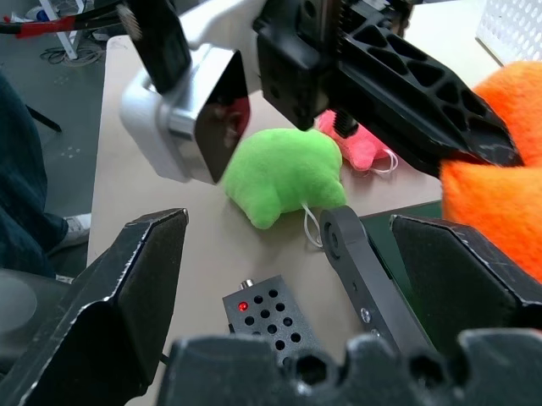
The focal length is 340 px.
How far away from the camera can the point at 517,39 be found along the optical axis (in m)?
0.38

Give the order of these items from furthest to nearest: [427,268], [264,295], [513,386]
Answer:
[264,295], [427,268], [513,386]

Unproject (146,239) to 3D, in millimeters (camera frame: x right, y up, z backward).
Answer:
(-25, -8, -70)

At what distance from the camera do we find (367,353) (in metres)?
0.05

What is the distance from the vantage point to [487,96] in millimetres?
122

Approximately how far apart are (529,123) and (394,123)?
0.139 ft

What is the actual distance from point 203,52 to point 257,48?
25mm

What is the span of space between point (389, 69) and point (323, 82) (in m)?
0.02

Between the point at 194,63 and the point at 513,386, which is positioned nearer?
the point at 513,386

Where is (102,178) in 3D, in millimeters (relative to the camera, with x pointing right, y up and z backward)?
(-155, 22, -314)

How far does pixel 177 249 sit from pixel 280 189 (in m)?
0.16

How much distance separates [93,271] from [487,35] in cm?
53.8

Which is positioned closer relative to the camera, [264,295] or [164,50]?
[164,50]

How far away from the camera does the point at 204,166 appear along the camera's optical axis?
0.408 feet

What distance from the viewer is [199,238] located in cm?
26.4

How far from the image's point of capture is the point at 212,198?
29.3 centimetres

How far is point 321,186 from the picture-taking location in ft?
0.83

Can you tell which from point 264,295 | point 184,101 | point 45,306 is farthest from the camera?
point 45,306

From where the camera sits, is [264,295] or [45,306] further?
[45,306]

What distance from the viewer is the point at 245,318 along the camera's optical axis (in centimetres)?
19.2

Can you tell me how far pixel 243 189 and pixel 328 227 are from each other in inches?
2.94

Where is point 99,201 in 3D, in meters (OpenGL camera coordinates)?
(-0.148, 0.000, -0.294)

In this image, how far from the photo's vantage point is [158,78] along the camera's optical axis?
0.10 meters
